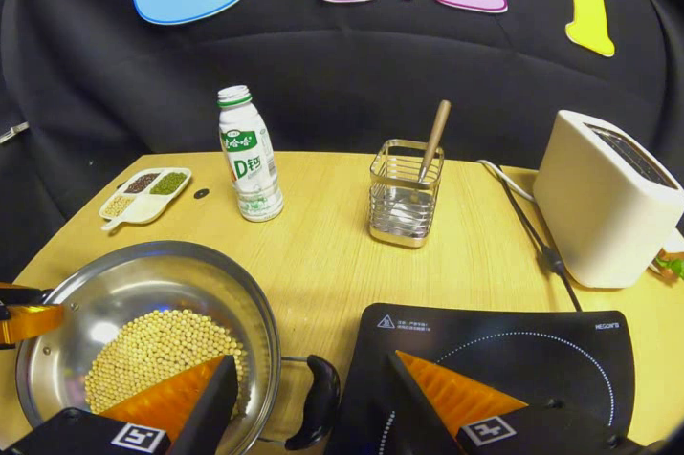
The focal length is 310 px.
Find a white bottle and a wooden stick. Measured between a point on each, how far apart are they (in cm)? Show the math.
White bottle: pixel (249, 153), depth ≈ 36.0 cm
Wooden stick: pixel (436, 136), depth ≈ 35.0 cm
Difference in the image plane ≈ 23.5 cm
Depth difference = 36.0 − 35.0 = 1.0 cm
Straight-line distance = √(difference in the image plane² + depth difference²) = √(23.5² + 1.0²) = 23.5 cm
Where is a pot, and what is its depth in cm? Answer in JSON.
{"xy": [142, 277], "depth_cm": 27.5}
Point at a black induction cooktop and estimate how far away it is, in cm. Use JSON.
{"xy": [534, 344], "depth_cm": 18.3}
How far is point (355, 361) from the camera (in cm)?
20.7
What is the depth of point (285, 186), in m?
0.50
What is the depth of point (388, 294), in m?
0.31
